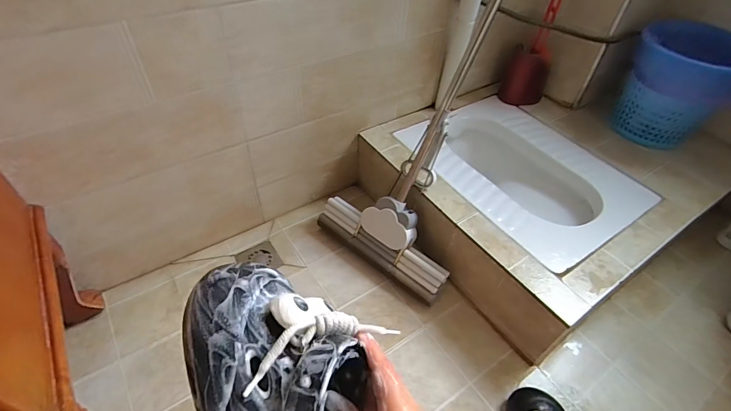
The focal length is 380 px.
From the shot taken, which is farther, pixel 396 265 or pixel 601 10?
pixel 601 10

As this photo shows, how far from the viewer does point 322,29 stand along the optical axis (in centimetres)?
81.7

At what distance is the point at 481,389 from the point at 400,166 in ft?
1.770

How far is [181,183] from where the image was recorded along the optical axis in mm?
867

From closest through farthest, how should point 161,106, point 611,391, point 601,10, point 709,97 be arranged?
1. point 161,106
2. point 611,391
3. point 709,97
4. point 601,10

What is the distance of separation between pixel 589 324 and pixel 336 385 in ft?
2.654

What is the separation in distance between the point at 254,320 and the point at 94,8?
578 mm

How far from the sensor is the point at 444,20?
3.354 feet

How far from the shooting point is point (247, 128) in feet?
2.846

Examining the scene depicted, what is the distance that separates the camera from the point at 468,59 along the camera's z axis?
2.715 ft

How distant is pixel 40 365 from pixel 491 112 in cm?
118.3

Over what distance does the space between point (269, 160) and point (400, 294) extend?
0.472 metres

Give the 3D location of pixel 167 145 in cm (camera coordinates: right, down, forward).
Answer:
(-41.0, -12.5, 79.0)

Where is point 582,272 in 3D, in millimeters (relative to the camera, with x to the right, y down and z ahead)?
(454, 141, 794)

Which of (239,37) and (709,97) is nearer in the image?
(239,37)

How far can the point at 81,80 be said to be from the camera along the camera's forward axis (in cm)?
62.9

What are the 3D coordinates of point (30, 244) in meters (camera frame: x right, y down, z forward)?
(-0.548, 0.064, 0.624)

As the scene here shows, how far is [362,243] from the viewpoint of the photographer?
994 millimetres

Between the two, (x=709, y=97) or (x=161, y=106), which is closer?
(x=161, y=106)

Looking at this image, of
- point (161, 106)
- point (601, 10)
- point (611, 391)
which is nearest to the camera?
point (161, 106)

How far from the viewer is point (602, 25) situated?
1.102 m

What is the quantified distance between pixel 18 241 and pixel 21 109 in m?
0.208

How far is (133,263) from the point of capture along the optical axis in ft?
3.040
